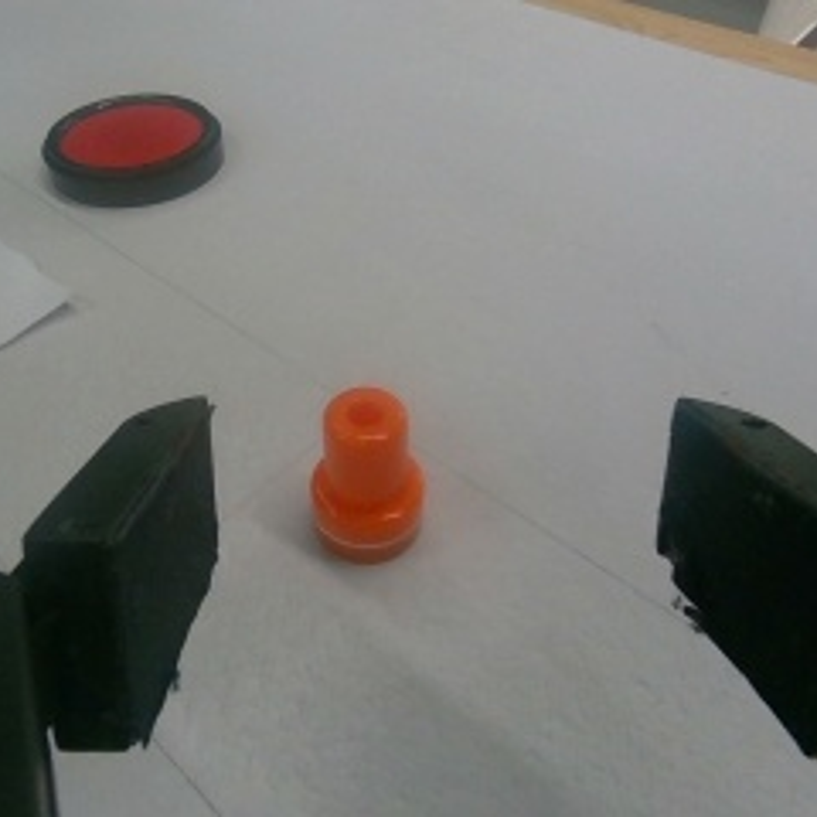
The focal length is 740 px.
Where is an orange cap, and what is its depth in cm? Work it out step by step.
Location: (365, 485)
Edges: (314, 476), (423, 476)
Size in the image = 423 - 314 = 109 px
Real size ~ 2.5 cm
Depth = focal length * real size / size in the image = 740 * 2.5 / 109 = 17.0 cm
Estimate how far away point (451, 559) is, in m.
0.17
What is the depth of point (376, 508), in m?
0.16
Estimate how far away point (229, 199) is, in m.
0.28
